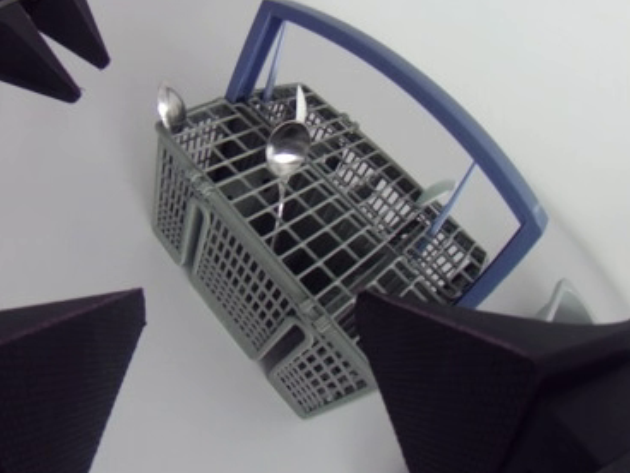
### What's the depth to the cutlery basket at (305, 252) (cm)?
22.0 cm.

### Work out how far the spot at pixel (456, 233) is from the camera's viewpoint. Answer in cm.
27.5 cm.

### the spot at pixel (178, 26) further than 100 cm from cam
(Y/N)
N.

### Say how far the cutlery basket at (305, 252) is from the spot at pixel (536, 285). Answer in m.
0.421 m.

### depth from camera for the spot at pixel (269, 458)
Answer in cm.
25.1 cm.

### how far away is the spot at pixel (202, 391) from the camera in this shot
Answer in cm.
26.2 cm.

